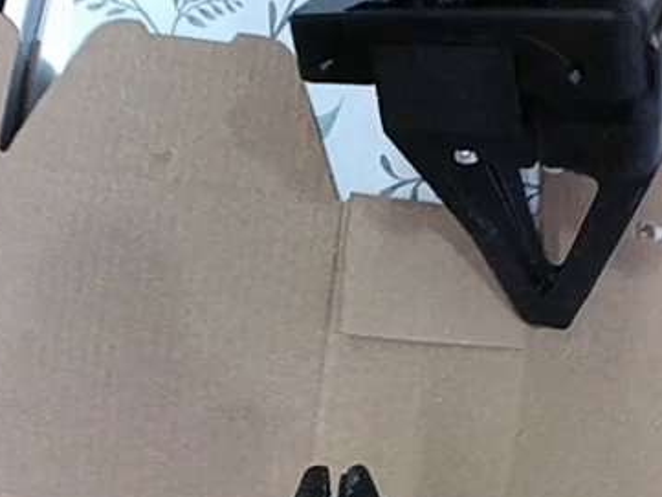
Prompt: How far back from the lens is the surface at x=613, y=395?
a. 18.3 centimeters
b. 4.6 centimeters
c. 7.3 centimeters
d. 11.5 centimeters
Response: a.

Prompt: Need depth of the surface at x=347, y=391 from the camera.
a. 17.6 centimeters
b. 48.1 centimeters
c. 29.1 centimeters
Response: a.

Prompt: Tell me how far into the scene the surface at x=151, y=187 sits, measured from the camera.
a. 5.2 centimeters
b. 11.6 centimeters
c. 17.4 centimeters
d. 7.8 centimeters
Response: c.

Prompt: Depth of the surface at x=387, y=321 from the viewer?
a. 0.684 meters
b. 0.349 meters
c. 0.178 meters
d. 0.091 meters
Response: c.

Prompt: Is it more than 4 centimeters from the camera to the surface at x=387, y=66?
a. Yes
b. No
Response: a.

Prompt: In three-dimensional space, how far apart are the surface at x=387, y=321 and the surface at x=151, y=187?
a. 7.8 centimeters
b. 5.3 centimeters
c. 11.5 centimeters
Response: a.

